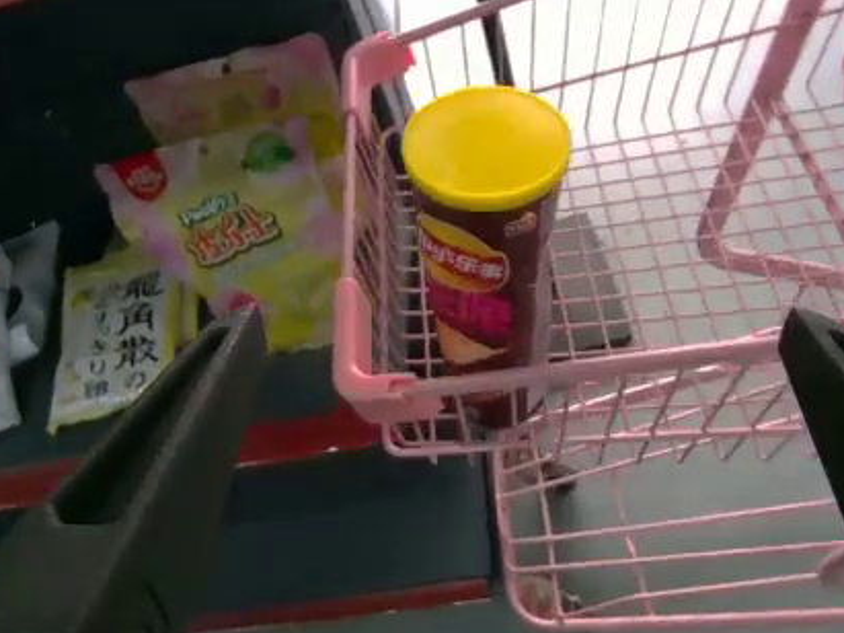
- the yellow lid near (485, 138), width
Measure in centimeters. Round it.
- About 7 centimeters.
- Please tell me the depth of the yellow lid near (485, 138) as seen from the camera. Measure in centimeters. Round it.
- Roughly 27 centimeters from the viewpoint.
